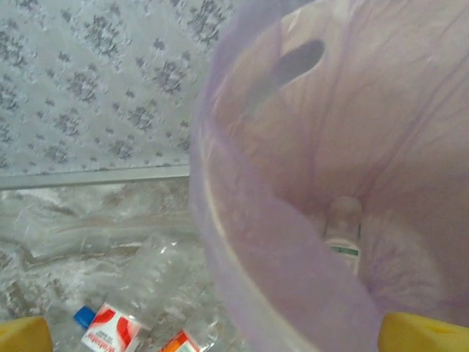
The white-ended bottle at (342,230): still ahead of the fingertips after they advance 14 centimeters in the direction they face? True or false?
true
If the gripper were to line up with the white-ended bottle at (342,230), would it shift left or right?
right
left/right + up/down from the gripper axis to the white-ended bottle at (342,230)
right 16.5 centimeters, down 13.5 centimeters
